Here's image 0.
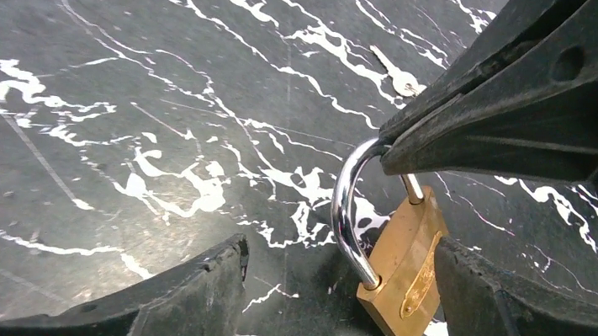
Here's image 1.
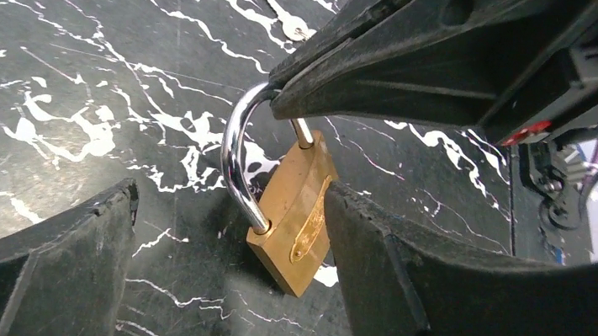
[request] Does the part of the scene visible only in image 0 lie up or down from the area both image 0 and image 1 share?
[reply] up
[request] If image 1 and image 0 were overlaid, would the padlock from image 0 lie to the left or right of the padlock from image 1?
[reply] right
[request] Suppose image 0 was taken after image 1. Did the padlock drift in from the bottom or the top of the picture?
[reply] the top
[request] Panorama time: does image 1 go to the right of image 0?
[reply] yes
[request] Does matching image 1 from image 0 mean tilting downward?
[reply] yes
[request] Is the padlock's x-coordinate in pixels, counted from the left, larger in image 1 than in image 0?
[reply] no
